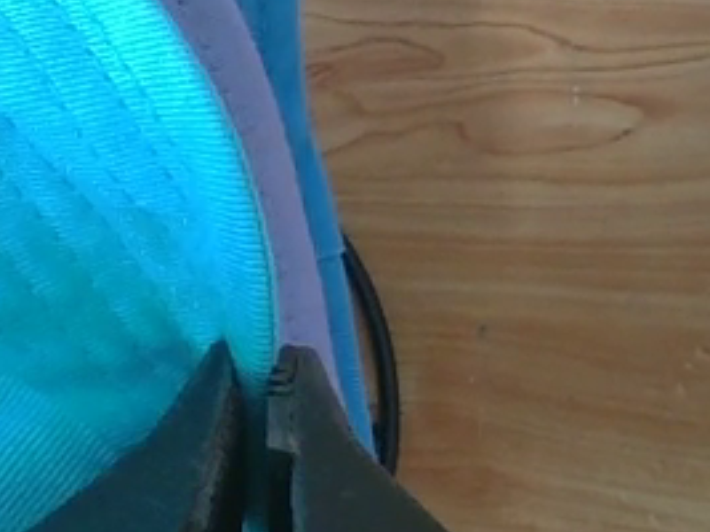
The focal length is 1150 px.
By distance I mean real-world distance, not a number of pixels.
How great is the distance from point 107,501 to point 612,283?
0.606 ft

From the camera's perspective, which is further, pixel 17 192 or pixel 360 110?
pixel 360 110

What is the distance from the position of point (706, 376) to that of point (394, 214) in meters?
0.083

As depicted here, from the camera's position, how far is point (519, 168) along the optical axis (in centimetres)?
27.1

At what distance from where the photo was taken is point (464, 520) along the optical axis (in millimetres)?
274

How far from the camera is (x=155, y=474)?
0.100 metres

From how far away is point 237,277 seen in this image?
0.145 meters

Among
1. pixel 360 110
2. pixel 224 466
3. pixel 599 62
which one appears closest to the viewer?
pixel 224 466

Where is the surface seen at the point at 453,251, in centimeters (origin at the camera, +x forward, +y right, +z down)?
(27.7, 2.4, -0.4)

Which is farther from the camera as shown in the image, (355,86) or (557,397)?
(355,86)

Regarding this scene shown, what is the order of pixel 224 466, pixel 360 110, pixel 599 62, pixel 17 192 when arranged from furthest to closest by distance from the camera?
pixel 360 110, pixel 599 62, pixel 17 192, pixel 224 466

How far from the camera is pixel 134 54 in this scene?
5.66 inches

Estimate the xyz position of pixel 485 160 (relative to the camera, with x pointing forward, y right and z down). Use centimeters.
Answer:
(27.4, 3.1, -2.5)

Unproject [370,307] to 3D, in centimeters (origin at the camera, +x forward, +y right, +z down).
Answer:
(28.4, 0.4, 1.0)

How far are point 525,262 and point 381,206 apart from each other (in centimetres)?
4.0

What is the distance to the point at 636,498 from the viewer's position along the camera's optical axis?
10.10 inches

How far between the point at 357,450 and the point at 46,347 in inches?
2.34

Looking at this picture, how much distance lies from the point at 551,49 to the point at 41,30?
151 millimetres

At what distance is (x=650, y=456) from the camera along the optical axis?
25.6cm

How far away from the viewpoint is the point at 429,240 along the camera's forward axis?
280 millimetres

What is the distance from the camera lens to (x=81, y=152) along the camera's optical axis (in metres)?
0.148

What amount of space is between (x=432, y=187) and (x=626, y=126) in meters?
0.049
